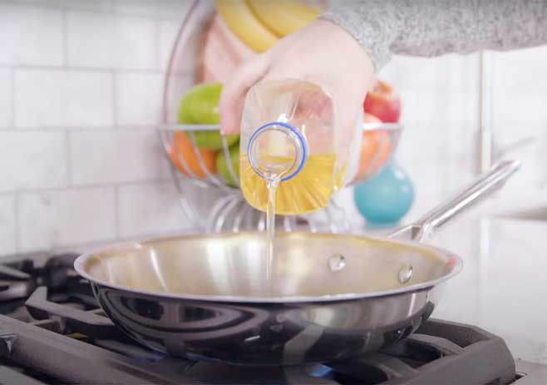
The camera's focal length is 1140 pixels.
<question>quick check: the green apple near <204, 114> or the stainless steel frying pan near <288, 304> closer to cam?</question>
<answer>Pretty sure it's the stainless steel frying pan.</answer>
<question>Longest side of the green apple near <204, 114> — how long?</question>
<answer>I'd guess 0.068 m.</answer>
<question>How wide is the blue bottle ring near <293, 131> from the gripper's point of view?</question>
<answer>It's about 0.044 m across.</answer>
